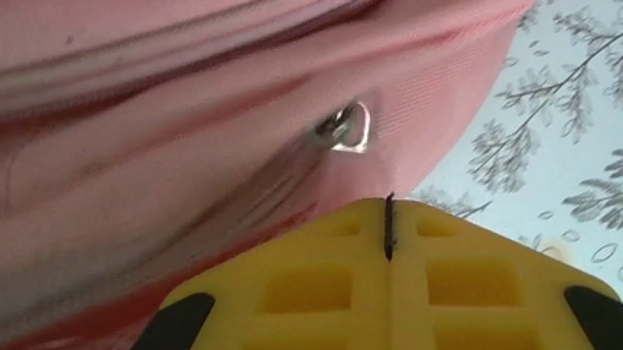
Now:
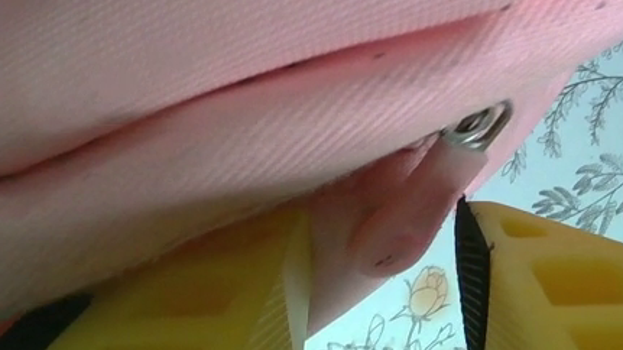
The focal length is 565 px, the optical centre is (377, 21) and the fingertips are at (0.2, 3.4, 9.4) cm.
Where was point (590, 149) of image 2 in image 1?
out of view
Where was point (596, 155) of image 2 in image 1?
out of view
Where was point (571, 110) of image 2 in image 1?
out of view
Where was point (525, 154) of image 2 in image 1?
[590, 109]
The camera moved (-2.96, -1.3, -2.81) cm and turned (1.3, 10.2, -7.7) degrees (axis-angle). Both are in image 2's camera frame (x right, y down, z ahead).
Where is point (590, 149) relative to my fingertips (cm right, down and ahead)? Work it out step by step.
Match in image 1: out of view, so can't triangulate
Depth by eye ~ 27.2 cm
Right of the camera = (x - centre x) * depth / focal length = (590 - 377) * 27.2 / 565 = 10.3 cm
Down from the camera = (y - centre y) * depth / focal length = (149 - 21) * 27.2 / 565 = 6.2 cm
Offset = (right, down, depth) - fingertips = (10.3, 6.2, 27.2) - (0.2, 3.4, 9.4) = (10.1, 2.8, 17.8) cm
Between the fingers? no
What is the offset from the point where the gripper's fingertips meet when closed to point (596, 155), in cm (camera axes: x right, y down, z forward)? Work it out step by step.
Match in image 1: out of view, so can't triangulate
Depth by eye ~ 27.3 cm
Right of the camera = (x - centre x) * depth / focal length = (596 - 377) * 27.3 / 565 = 10.6 cm
Down from the camera = (y - centre y) * depth / focal length = (155 - 21) * 27.3 / 565 = 6.5 cm
Offset = (right, down, depth) - fingertips = (10.6, 6.5, 27.3) - (0.2, 3.4, 9.4) = (10.4, 3.1, 17.9) cm
Between the fingers? no
